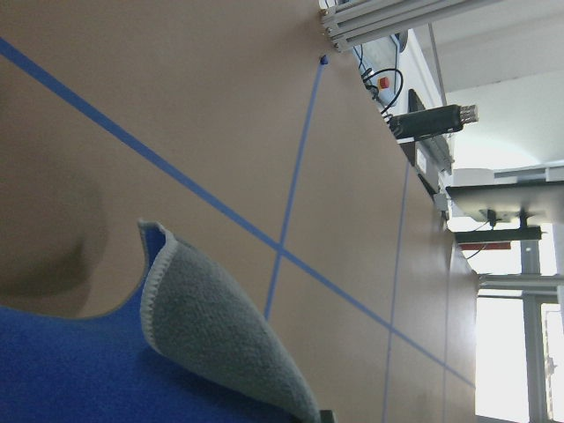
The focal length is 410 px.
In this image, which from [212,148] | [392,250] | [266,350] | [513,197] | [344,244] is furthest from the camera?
[513,197]

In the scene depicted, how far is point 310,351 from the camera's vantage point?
558 mm

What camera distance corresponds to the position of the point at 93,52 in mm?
329

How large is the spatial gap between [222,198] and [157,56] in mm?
151

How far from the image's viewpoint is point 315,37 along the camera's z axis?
2.081 ft

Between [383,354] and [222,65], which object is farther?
[383,354]

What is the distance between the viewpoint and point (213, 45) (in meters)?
0.444

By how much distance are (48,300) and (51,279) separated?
1.5 cm

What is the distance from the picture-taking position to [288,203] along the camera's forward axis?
54.2 cm

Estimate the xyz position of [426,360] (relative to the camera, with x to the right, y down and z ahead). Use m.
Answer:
(0.338, 0.347, 0.966)

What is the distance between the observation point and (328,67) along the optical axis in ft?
2.168

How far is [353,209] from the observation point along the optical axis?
702 mm

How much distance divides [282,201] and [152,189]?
20.0cm

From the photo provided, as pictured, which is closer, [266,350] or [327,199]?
[266,350]

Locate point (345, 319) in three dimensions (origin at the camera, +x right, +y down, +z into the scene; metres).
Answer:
(0.100, 0.167, 0.650)

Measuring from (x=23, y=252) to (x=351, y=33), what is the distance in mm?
560

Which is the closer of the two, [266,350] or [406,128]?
[266,350]

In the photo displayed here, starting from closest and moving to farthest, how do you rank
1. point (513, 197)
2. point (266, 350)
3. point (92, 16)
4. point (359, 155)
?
point (266, 350)
point (92, 16)
point (359, 155)
point (513, 197)

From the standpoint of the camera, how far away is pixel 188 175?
401mm

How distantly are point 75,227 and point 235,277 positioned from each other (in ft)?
0.603

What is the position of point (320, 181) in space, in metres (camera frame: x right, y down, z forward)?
(0.057, -0.049, 0.614)

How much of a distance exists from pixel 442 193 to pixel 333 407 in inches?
37.46

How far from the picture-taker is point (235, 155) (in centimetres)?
46.1
